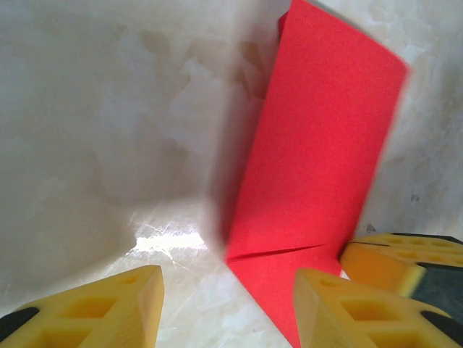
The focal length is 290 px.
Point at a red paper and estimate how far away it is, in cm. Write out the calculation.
Location: (336, 83)
Edge pixels: (262, 308), (352, 27)
Size in pixels = sqrt((352 - 262)**2 + (308 - 27)**2) = 295 px
Actual size ~ 14.4 cm
Distance = focal length * actual size / size in pixels = 290 * 14.4 / 295 = 14.2 cm
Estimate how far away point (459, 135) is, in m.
0.222
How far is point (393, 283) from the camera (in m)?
0.134
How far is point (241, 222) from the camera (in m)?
0.127
